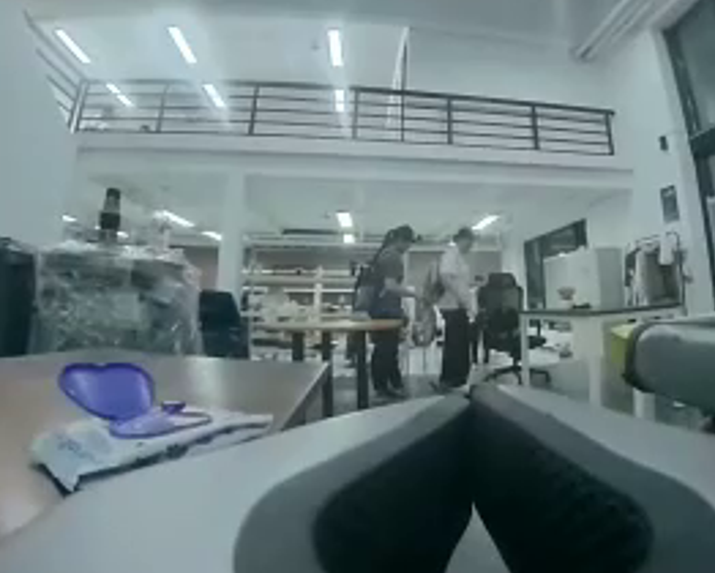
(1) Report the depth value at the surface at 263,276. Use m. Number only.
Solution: 5.21
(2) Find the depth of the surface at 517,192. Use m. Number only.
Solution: 5.14
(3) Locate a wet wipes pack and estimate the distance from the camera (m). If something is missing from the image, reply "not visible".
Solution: 146,427, 0.38 metres
